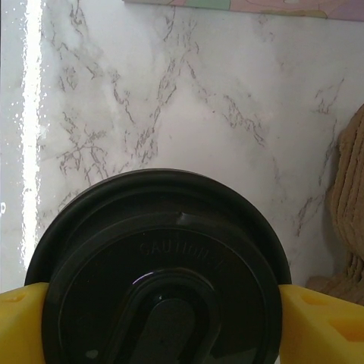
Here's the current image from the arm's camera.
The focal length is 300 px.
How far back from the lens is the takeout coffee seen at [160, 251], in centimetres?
I'd say 8.1 centimeters.
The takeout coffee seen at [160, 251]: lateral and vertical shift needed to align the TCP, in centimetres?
0.1 centimeters to the left and 2.1 centimeters up, then it's aligned.
